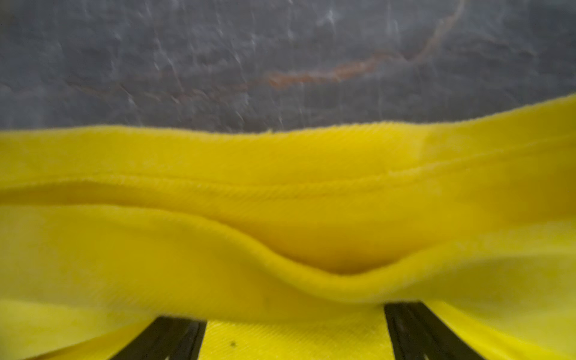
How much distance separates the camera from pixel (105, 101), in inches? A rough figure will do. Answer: It's 4 inches away.
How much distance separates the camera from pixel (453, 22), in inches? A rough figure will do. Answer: It's 4 inches away.
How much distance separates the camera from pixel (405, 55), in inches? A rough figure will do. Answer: It's 4 inches away.
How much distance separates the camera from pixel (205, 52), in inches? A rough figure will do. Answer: It's 4 inches away.
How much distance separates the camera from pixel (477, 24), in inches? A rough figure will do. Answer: It's 4 inches away.
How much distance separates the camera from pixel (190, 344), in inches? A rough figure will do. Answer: It's 3 inches away.
